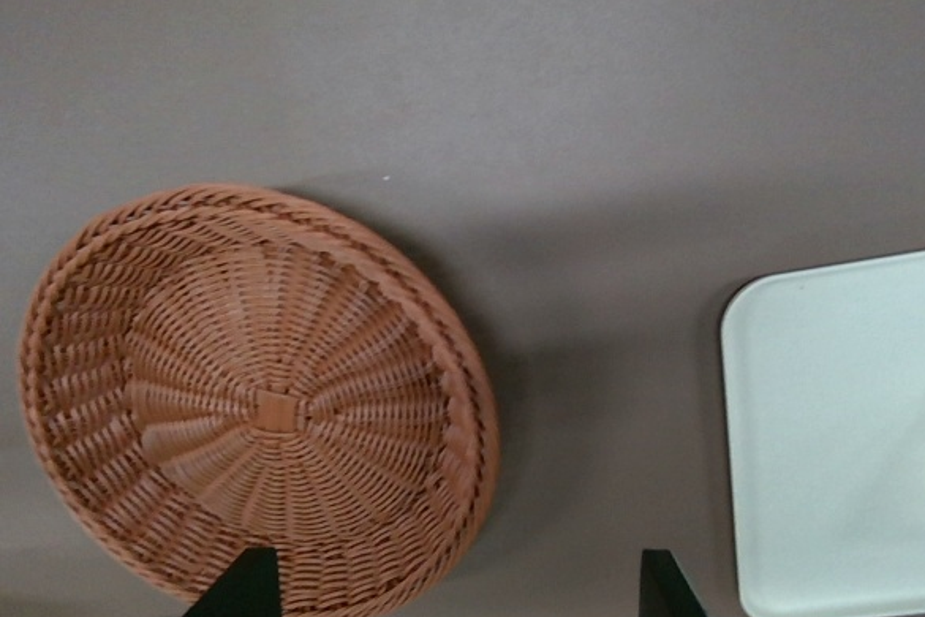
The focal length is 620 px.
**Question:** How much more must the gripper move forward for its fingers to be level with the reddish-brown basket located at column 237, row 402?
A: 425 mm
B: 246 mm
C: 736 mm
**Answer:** B

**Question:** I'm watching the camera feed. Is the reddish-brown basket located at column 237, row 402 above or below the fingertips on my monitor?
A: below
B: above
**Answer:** B

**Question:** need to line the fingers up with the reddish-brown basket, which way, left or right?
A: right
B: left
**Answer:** B

